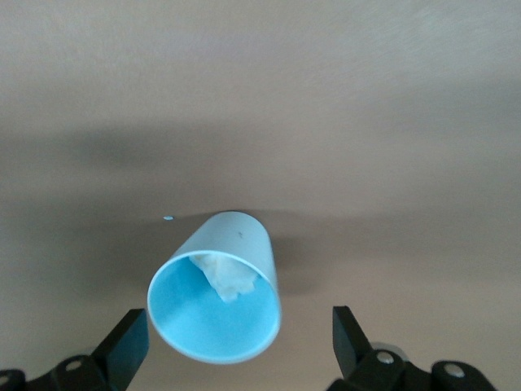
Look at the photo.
- Camera view: the sky-blue cup at <212, 330> left or right of the gripper?
A) left
B) right
- A
- Suppose you drive the end effector forward by 5 cm. Would you still come up short of the sky-blue cup at <212, 330>?
A) No
B) Yes
- A
- Is the sky-blue cup at <212, 330> higher or lower than the gripper's aim point in the wrist camera, and by what distance?
A) down: 2.7 cm
B) up: 2.7 cm
- A
